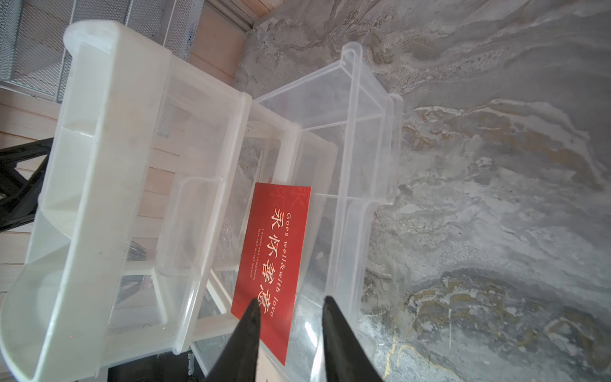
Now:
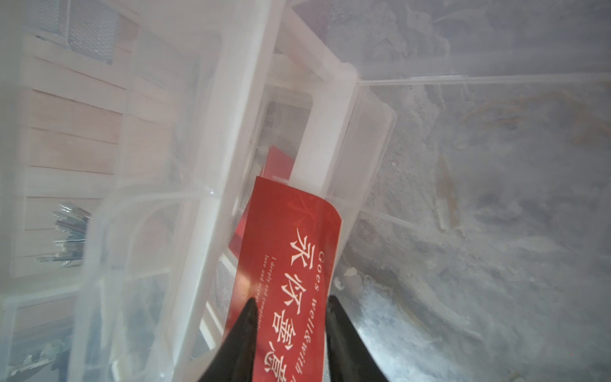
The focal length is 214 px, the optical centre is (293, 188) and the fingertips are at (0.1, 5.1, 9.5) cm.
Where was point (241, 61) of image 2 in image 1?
[232, 128]
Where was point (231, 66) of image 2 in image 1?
[229, 130]
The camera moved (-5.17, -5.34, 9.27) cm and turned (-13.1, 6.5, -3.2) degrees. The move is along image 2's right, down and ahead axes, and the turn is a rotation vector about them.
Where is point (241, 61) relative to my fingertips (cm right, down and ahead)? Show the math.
Same point in image 1: (232, 128)
Lens distortion: small
Corrected for the turn = (232, 128) rotated by (13.1, -6.5, 3.2) degrees = (202, 62)
Shift in x = 202 − 241 = -39 px
Pixels from centre = 202 − 293 = -91 px
Depth = (focal length × move right − pixels from centre × move ahead) ÷ shift = (214 × (-5.17) − (-91) × 9.27) ÷ (-39) = (-1106.38 − (-843.57)) ÷ (-39) = -262.81 ÷ (-39) = 6.7 cm
Right of the camera ≈ -1.7 cm
Down from the camera ≈ -3.7 cm
Offset = (right, down, depth) − fingertips = (-1.7, -3.7, 6.7) − (0.1, 5.1, 9.5) = (-1.8, -8.8, -2.8) cm
Between the fingers? no
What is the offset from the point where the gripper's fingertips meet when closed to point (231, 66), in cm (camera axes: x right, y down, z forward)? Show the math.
Same point in image 1: (229, 130)
Lens distortion: small
Corrected for the turn = (229, 130) rotated by (13.1, -6.5, 3.2) degrees = (199, 64)
Shift in x = 199 − 231 = -32 px
Pixels from centre = 199 − 293 = -94 px
Depth = (focal length × move right − pixels from centre × move ahead) ÷ shift = (214 × (-5.17) − (-94) × 9.27) ÷ (-32) = (-1106.38 − (-871.38)) ÷ (-32) = -235 ÷ (-32) = 7.3 cm
Right of the camera ≈ -2.1 cm
Down from the camera ≈ -3.9 cm
Offset = (right, down, depth) − fingertips = (-2.1, -3.9, 7.3) − (0.1, 5.1, 9.5) = (-2.2, -9.0, -2.2) cm
Between the fingers? no
